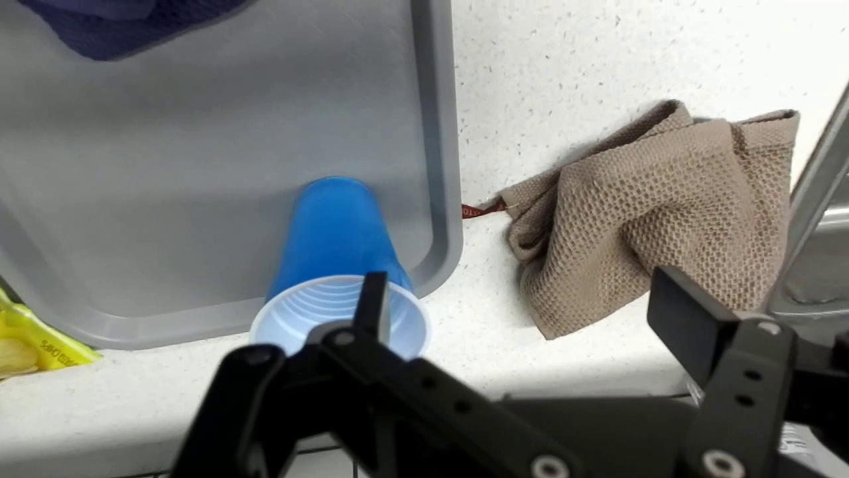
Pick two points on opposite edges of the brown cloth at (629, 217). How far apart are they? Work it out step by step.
Actual size ≈ 21.7 cm
Edge pixels: (506, 234), (790, 195)
Size in pixels = √((790 - 506)² + (234 - 195)²) = 287 px
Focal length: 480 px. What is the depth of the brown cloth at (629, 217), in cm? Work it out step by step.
Distance from the camera = focal length · actual size / size in pixels = 480 · 21.7 / 287 = 36.3 cm
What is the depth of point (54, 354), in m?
0.347
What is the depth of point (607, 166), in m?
0.316
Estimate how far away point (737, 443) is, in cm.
7.2
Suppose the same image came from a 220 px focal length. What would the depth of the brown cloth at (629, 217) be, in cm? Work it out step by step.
Distance from the camera = focal length · actual size / size in pixels = 220 · 21.7 / 287 = 16.6 cm
